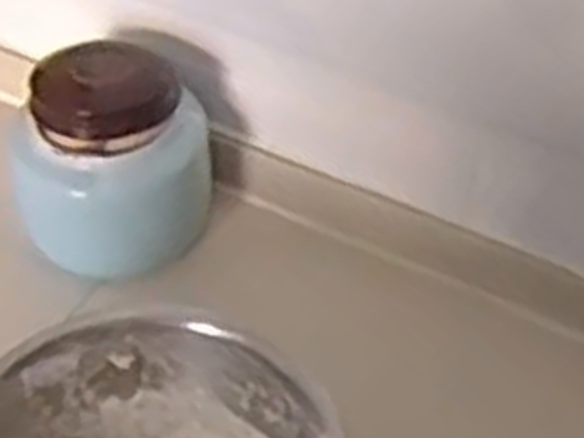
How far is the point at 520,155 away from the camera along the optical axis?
0.841 m

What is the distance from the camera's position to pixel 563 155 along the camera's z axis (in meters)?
0.828

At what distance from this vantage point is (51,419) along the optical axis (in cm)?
77.4

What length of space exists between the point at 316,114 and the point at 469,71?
11.3 cm

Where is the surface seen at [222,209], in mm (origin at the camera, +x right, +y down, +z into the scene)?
(-49, -6, 928)

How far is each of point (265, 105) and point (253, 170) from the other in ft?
0.162

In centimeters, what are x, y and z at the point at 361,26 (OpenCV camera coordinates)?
(4.5, -12.4, 84.3)

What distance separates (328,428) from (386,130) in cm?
23.8

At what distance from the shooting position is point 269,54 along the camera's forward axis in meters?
0.875

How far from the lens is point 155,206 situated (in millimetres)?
845

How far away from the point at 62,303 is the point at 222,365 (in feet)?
0.475

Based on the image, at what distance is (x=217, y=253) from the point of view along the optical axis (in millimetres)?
945

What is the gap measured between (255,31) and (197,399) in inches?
9.66

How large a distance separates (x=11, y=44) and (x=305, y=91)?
0.269m

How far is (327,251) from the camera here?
94.3cm

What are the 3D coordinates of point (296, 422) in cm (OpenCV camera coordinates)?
(0.2, 11.3, 74.6)

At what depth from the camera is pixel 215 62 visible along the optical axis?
0.880m

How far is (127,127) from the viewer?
0.818 m
